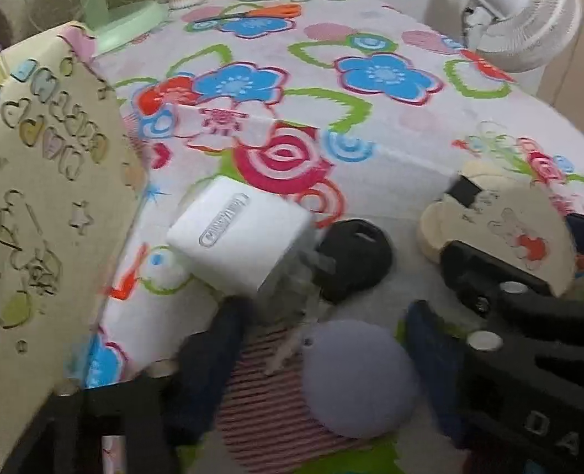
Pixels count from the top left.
The depth of the point at (x=249, y=103) is 21 centimetres.
The range from the camera to the point at (x=51, y=123) is 9 centimetres.
Looking through the camera, the point at (x=402, y=300) is about 13 centimetres away.
